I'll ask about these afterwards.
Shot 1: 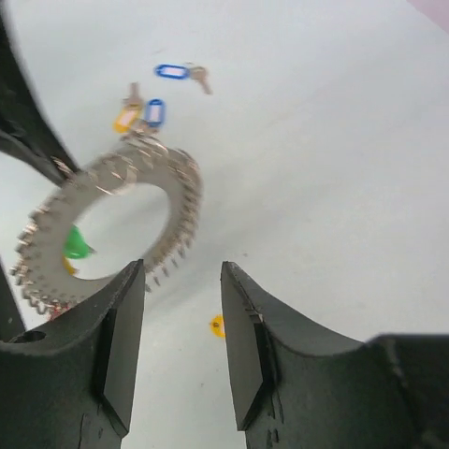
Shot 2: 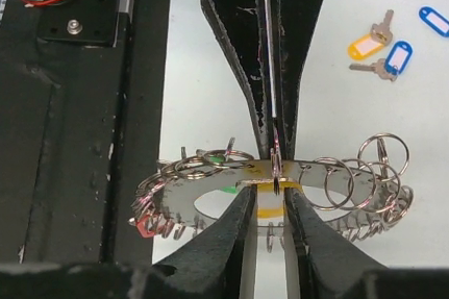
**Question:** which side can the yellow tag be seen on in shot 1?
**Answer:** left

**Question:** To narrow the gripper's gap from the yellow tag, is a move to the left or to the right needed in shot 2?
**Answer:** right

